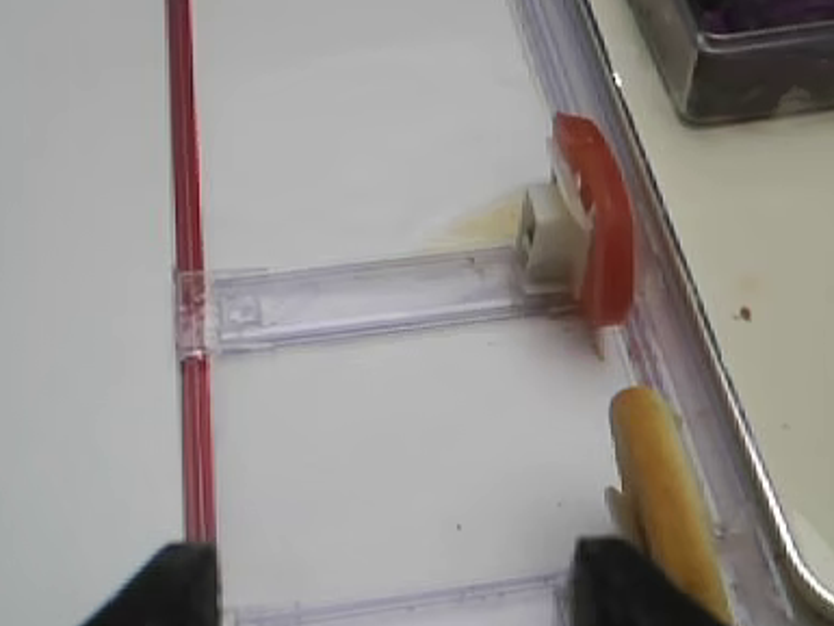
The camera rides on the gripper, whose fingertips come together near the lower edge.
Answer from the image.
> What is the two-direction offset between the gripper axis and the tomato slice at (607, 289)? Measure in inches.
right by 3.0in; down by 1.5in
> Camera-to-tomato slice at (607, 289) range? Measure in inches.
14.4in
